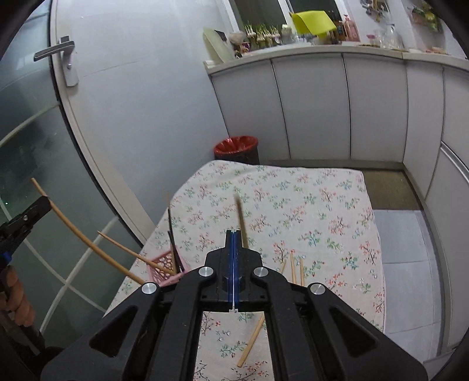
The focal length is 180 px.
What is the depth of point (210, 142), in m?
1.026
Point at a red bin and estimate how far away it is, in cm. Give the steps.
Position in the image: (236, 145)
Edges: (213, 150), (257, 150)
Apparent span = 257 - 213 = 44 px
Actual span: about 24.9 cm
Distance = focal length * actual span / apparent span = 180 * 24.9 / 44 = 101.9 cm
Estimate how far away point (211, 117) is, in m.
1.016
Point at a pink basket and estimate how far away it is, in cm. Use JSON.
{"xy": [166, 264], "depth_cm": 32.8}
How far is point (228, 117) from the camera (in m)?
1.115
